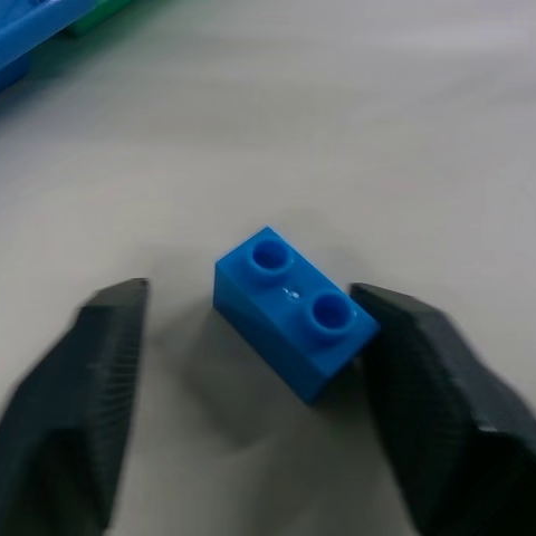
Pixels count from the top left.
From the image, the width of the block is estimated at 1.3 inches.
